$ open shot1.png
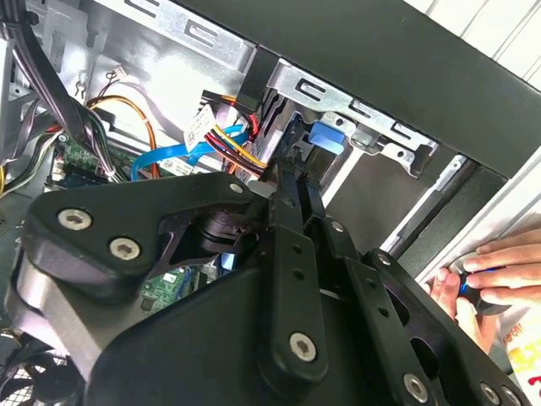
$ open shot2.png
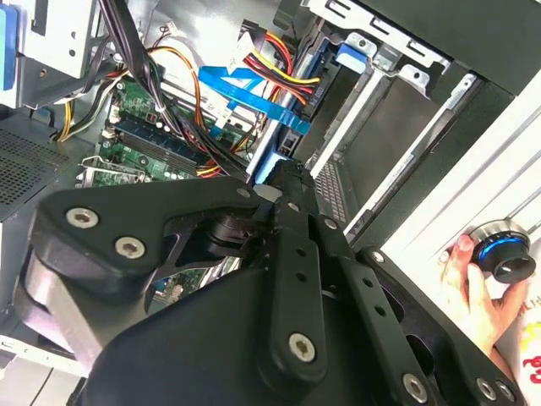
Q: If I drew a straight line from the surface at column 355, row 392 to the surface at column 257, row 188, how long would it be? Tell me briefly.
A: They're about 3.2 inches apart.
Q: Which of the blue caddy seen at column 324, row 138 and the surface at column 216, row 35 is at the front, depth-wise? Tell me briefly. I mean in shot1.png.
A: It's the surface at column 216, row 35.
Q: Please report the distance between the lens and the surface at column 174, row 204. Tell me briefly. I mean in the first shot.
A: Around 3.5 inches.
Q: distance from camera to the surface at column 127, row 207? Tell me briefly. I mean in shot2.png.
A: Looks like 3.1 inches.
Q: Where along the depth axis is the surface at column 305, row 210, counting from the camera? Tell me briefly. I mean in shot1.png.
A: Depth: 5.4 inches.
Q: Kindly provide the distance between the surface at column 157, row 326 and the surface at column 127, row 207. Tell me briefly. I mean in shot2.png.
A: That's roughly 1.2 inches.
